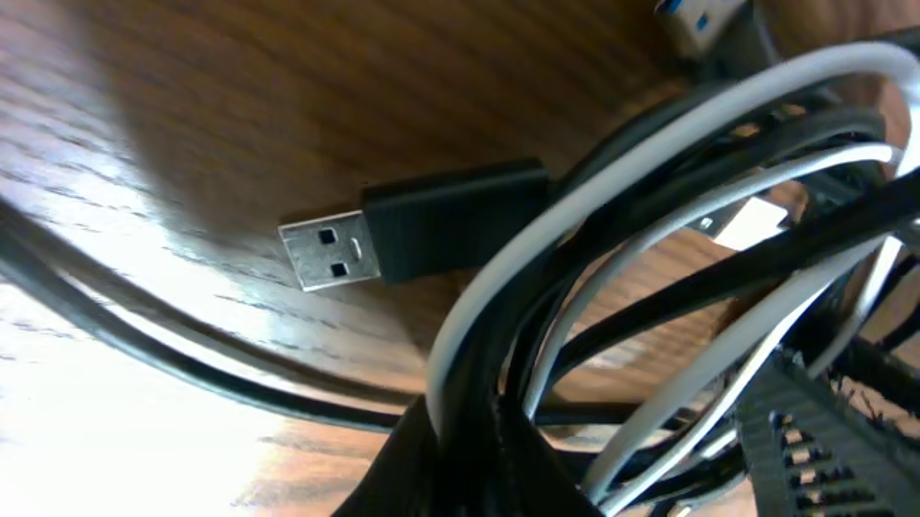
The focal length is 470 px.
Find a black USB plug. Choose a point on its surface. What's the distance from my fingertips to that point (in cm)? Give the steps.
Where the fingertips would meet: pixel (459, 423), depth ≈ 9.5 cm
Black USB plug: pixel (388, 246), depth ≈ 8.1 cm
Ahead = object depth - fingertip depth = 8.1 - 9.5 = -1.4 cm
Right of the fingertips ≈ -1.2 cm
Down from the fingertips ≈ -3.6 cm
Total distance = sqrt(ahead^2 + right^2 + down^2) = sqrt((-1.4)^2 + (-1.2)^2 + (-3.6)^2) = 4.0 cm
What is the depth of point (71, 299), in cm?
7.5
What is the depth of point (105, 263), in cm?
7.4
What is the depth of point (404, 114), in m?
0.076
